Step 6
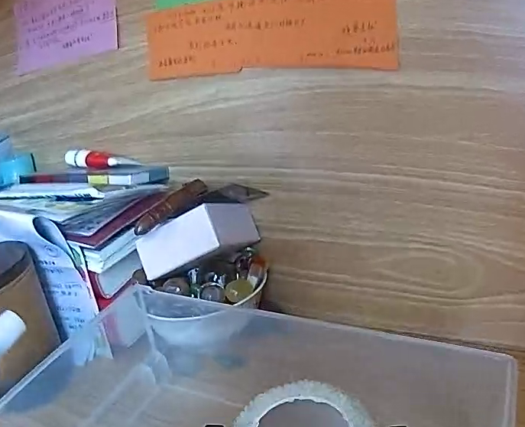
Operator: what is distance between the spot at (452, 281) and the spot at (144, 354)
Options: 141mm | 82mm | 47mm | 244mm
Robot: 244mm
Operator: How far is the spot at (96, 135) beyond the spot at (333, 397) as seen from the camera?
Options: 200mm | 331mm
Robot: 331mm
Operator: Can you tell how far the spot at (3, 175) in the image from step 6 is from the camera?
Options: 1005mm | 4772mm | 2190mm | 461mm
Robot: 461mm
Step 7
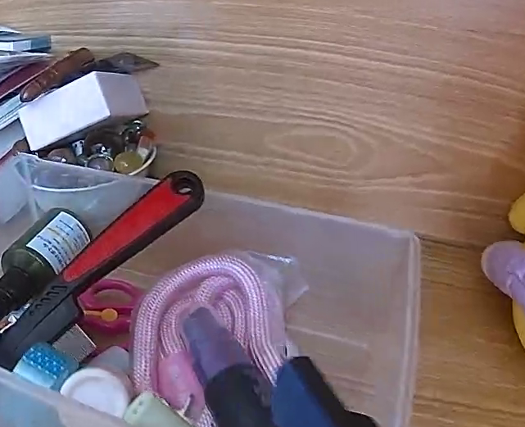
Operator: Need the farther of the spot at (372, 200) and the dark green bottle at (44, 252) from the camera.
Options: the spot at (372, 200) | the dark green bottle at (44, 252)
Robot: the spot at (372, 200)
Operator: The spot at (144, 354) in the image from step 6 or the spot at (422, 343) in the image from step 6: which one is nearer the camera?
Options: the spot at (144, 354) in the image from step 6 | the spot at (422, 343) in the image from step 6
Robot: the spot at (422, 343) in the image from step 6
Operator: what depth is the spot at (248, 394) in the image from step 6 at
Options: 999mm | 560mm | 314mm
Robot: 314mm
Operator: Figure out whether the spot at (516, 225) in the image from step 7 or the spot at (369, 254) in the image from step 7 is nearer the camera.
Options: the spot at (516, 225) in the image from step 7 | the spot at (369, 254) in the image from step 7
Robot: the spot at (369, 254) in the image from step 7
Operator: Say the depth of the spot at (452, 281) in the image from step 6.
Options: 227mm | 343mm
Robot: 343mm
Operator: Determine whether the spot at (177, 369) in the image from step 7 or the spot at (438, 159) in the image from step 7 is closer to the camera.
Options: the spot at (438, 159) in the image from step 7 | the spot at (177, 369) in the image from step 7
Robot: the spot at (177, 369) in the image from step 7
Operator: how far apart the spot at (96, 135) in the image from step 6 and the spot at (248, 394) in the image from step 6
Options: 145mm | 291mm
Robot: 291mm
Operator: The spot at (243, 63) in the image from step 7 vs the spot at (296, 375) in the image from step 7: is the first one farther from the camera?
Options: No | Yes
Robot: Yes
